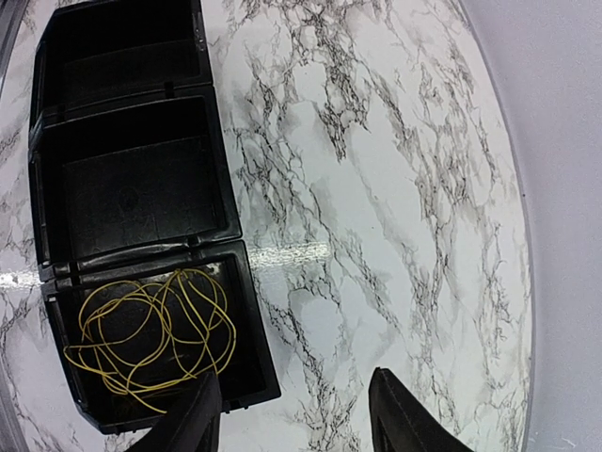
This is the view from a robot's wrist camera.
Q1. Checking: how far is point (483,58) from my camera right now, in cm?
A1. roughly 45.0 centimetres

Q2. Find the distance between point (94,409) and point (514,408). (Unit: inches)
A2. roughly 22.5 inches

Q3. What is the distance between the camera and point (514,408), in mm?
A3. roughly 382 millimetres

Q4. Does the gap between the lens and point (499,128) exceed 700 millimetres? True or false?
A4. false

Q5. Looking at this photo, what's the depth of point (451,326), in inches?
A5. roughly 14.1 inches

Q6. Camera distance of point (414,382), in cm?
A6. roughly 33.4 centimetres

